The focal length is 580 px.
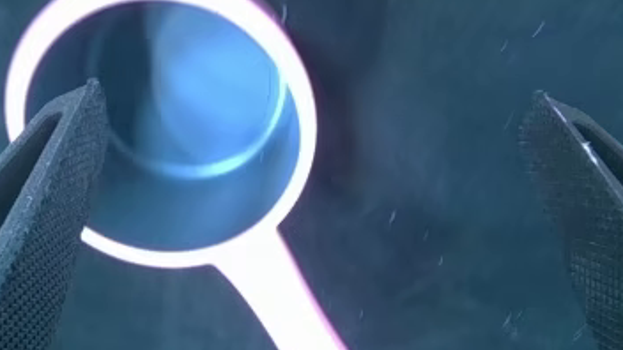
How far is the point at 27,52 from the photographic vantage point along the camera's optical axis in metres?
0.147

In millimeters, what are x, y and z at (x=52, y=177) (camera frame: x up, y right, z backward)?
(-1, -44, -94)

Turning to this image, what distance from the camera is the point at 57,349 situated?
10.12 inches

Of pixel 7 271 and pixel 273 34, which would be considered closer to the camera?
pixel 7 271

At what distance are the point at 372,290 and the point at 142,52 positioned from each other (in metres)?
0.135

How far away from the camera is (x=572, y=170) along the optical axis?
0.361 feet

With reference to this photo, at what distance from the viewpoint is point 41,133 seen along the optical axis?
0.103 m

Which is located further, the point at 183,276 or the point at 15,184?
the point at 183,276

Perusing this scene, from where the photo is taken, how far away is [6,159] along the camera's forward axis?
95 mm

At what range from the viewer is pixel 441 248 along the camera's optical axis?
24.1 cm

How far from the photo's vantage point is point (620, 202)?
96 millimetres

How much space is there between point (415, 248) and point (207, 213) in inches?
3.58

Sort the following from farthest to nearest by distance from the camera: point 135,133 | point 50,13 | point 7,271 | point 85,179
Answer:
point 135,133 > point 50,13 > point 85,179 > point 7,271

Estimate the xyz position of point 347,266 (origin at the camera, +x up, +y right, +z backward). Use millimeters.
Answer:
(-38, 15, -243)

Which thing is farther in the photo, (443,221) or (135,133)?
(443,221)

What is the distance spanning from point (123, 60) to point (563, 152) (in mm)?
153

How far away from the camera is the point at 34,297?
0.281ft

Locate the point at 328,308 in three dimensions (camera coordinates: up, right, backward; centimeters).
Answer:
(-5.7, 0.7, -25.2)

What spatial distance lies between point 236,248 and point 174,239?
0.024m

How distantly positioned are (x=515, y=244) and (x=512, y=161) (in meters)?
0.037

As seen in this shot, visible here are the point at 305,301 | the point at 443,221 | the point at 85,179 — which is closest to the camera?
the point at 85,179

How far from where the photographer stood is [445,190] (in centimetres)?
23.1
